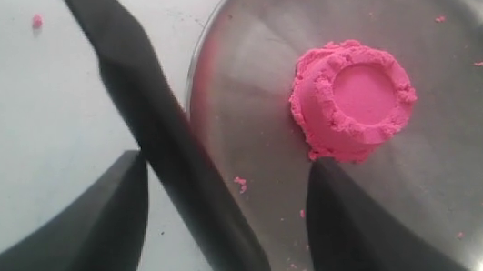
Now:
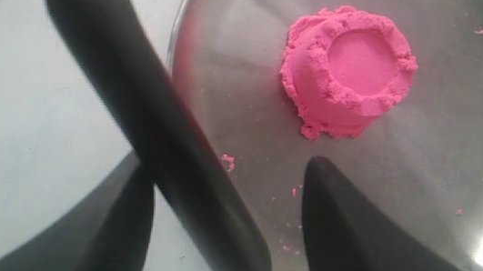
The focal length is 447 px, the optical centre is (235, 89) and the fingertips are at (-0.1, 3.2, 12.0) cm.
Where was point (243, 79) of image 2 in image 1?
[255, 106]
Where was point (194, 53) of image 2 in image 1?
[210, 82]
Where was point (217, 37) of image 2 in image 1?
[232, 68]
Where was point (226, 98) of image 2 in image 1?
[240, 124]
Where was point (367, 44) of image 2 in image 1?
[370, 76]
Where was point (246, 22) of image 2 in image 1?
[258, 54]
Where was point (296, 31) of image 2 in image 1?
[304, 63]
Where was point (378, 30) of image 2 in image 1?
[380, 64]
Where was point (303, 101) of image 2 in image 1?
[310, 128]
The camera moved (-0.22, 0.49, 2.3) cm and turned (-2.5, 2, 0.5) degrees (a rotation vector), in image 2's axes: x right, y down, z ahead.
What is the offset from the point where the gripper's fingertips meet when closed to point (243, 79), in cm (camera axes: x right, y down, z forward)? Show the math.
In image 1: (255, 106)
Lens distortion: small
With the camera's turn undone = (255, 106) rotated by (2.5, -2, -0.5) degrees = (239, 86)
Shift in y = 86 - 79 = 7 px, too small to triangulate
Estimated depth ~ 25.3 cm
Right of the camera = (x - centre x) * depth / focal length = (243 - 235) * 25.3 / 447 = 0.5 cm
Down from the camera = (y - centre y) * depth / focal length = (79 - 89) * 25.3 / 447 = -0.6 cm
Offset = (right, down, depth) - fingertips = (0.5, -0.6, 25.3) - (-0.1, 3.2, 12.0) = (0.6, -3.8, 13.3) cm
Between the fingers? no
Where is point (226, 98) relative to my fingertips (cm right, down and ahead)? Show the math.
In image 1: (240, 124)
Lens distortion: small
With the camera's turn undone = (240, 124) rotated by (2.5, -2, -0.5) degrees = (225, 104)
Shift in y = 104 - 98 = 6 px, too small to triangulate
Estimated depth ~ 24.9 cm
Right of the camera = (x - centre x) * depth / focal length = (226 - 235) * 24.9 / 447 = -0.5 cm
Down from the camera = (y - centre y) * depth / focal length = (98 - 89) * 24.9 / 447 = 0.5 cm
Offset = (right, down, depth) - fingertips = (-0.5, 0.5, 24.9) - (-0.1, 3.2, 12.0) = (-0.4, -2.7, 12.9) cm
Between the fingers? no
